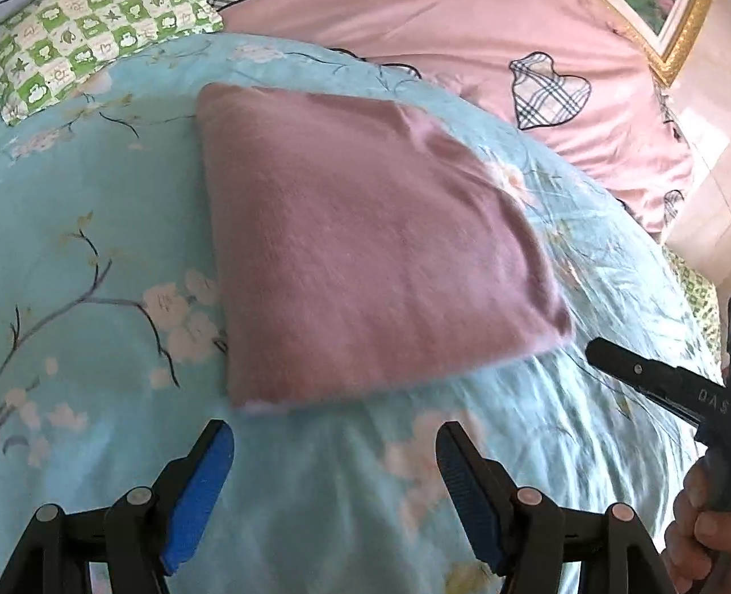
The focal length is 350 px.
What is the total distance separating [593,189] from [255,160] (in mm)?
712

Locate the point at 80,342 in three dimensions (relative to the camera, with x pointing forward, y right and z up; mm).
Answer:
(120, -129, -17)

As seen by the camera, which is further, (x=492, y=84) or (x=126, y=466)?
(x=492, y=84)

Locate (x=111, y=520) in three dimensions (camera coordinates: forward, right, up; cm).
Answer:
(5.1, -5.6, -4.9)

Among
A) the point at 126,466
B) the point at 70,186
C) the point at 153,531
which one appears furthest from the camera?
the point at 70,186

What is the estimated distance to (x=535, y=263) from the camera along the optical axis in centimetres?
22.5

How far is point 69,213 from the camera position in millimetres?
160

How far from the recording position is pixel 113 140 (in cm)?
22.2

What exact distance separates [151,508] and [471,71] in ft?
2.216

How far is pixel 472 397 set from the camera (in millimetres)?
190

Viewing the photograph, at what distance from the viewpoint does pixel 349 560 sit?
4.41 inches

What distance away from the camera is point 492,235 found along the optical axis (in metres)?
0.210

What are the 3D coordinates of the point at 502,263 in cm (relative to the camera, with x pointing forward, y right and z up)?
(21.1, 8.7, 2.3)

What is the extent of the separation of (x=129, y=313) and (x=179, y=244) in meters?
0.055

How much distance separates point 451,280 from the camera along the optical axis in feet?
0.602

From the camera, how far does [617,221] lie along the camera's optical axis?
1.900 feet

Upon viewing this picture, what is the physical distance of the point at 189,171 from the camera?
0.738 feet

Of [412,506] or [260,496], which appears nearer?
[260,496]

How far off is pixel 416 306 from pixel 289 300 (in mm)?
63

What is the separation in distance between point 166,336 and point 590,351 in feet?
0.803

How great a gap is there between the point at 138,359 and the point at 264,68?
0.398 m

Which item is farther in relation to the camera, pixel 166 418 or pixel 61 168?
pixel 61 168

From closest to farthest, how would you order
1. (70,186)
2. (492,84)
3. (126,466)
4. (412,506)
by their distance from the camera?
1. (126,466)
2. (412,506)
3. (70,186)
4. (492,84)
